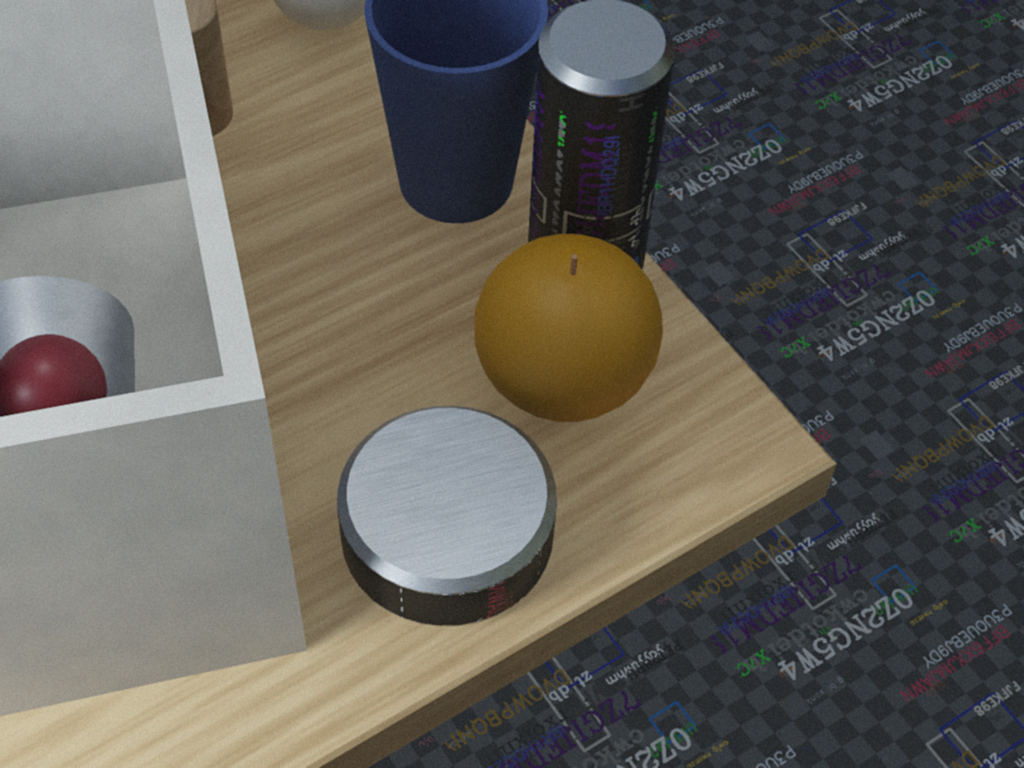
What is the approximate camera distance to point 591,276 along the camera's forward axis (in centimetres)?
65.1

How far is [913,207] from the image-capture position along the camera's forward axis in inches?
70.10

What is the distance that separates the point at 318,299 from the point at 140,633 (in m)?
0.196

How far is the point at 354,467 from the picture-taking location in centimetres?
63.9

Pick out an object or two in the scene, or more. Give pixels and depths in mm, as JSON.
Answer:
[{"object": "can", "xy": [447, 515], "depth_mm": 628}, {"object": "ball", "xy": [49, 375], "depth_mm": 567}]

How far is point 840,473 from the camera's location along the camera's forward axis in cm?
158.1

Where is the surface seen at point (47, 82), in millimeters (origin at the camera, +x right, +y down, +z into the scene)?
(-197, -128, 699)

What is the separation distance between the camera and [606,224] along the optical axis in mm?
689

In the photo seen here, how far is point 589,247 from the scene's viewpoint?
26.07 inches

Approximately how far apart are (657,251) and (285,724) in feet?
3.857

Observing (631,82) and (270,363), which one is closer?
(631,82)

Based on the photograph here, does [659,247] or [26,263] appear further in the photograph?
[659,247]

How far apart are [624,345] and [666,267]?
1.085 metres

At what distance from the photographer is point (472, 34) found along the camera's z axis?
0.739 m

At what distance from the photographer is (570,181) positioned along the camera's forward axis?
67.0cm

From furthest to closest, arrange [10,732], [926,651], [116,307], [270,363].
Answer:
[926,651] → [270,363] → [116,307] → [10,732]

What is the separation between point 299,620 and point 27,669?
0.322ft

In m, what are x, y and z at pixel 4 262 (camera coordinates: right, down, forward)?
(-0.226, -0.054, 0.734)
